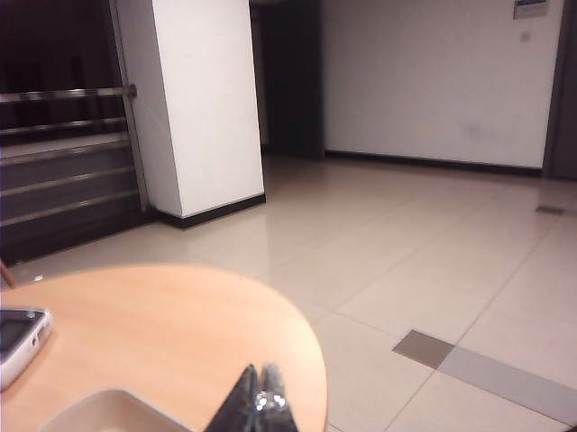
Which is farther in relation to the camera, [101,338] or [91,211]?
[91,211]

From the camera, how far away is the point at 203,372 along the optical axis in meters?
0.599

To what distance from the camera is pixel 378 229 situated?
10.885ft

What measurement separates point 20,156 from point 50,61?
2.487 ft

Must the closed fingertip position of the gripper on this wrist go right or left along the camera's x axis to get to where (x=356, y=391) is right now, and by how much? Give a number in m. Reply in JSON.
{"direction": "right", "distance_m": 0.255}

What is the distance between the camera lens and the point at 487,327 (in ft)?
6.484

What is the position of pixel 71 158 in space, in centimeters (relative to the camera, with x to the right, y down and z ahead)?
(-177.5, -44.7, 329.4)

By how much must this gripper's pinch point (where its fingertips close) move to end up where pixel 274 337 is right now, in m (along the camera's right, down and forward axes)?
(-0.022, 0.164, 0.572)

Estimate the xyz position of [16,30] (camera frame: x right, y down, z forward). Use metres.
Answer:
(-1.985, -1.324, 2.924)

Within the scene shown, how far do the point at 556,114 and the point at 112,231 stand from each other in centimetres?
443.2

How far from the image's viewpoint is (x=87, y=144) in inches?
133.19

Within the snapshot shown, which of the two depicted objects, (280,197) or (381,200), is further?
(280,197)

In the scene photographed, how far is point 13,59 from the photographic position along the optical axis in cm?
293.4

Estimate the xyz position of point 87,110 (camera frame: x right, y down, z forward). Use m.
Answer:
(-1.675, -0.848, 3.339)

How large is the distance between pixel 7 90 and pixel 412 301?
3.097 meters

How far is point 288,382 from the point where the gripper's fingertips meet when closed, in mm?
513

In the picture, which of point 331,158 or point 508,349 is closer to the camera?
point 508,349

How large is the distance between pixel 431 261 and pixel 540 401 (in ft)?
4.126

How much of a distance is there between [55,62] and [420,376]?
330.6 centimetres

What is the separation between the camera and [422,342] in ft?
6.171

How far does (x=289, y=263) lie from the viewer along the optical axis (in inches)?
109.55

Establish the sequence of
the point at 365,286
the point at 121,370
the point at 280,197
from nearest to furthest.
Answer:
the point at 121,370, the point at 365,286, the point at 280,197

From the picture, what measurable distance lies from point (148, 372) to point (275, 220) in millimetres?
3013

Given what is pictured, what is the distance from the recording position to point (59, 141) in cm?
325.9

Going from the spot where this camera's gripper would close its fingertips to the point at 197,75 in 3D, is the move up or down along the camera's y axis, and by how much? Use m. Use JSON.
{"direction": "up", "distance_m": 1.179}

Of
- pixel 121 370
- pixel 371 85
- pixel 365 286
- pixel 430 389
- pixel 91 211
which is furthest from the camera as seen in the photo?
pixel 371 85

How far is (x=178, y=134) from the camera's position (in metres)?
3.344
